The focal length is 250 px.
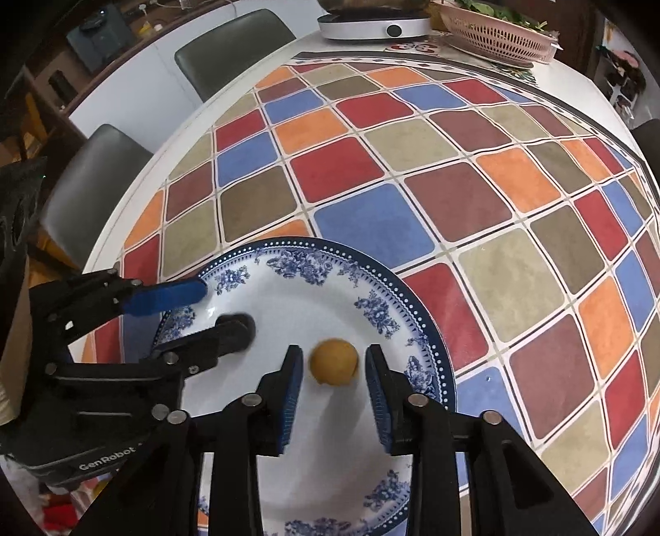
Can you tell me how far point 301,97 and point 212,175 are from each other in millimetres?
160

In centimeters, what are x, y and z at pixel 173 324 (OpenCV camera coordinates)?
(-12.4, 3.1, 16.8)

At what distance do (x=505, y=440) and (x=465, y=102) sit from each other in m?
0.324

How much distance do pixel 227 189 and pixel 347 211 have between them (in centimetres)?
12.9

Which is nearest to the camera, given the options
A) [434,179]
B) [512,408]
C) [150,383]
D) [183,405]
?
[150,383]

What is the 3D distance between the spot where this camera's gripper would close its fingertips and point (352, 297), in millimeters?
37

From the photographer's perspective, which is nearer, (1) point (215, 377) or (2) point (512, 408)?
(2) point (512, 408)

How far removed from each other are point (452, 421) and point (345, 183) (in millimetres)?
182

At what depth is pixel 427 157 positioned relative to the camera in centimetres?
19.0

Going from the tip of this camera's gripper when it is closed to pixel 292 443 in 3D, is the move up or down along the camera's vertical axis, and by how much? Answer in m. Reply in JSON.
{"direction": "down", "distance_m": 0.061}

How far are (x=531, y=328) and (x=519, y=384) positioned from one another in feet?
0.123

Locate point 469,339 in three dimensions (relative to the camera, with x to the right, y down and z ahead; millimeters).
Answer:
(82, 34, 136)

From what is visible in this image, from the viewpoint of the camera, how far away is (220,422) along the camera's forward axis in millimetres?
63

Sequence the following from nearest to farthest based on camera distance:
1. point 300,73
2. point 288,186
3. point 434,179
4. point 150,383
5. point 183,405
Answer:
point 150,383 → point 183,405 → point 434,179 → point 288,186 → point 300,73

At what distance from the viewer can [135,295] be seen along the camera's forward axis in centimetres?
11.5

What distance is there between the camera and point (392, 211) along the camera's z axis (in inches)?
6.97

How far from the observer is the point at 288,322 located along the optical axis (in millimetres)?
159

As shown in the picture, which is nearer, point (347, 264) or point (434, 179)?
point (347, 264)

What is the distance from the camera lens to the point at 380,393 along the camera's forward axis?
0.084 meters

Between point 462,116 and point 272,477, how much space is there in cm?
36.3

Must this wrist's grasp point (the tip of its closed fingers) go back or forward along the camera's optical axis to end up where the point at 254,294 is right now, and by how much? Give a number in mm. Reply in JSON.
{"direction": "forward", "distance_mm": 39}

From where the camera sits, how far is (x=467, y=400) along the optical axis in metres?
0.124

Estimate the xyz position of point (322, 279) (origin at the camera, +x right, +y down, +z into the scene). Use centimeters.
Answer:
(-0.7, -0.3, 15.8)

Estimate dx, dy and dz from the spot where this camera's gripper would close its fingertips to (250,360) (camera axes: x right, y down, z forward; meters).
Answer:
(-0.056, 0.014, 0.027)

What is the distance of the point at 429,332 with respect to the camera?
0.424 ft

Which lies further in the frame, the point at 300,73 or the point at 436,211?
the point at 300,73

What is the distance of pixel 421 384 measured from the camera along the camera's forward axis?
4.85 inches
